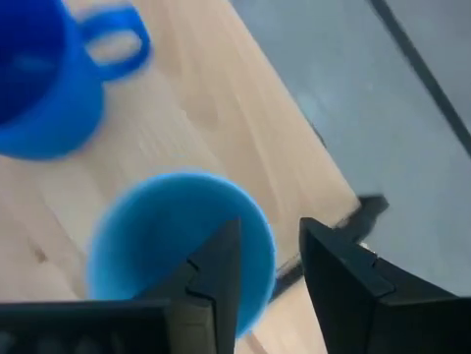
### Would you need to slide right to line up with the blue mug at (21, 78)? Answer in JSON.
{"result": false}

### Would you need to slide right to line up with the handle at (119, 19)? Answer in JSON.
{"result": false}

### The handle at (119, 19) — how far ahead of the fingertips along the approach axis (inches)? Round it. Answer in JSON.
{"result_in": 3}

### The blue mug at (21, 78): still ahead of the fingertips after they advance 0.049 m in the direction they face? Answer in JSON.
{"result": true}

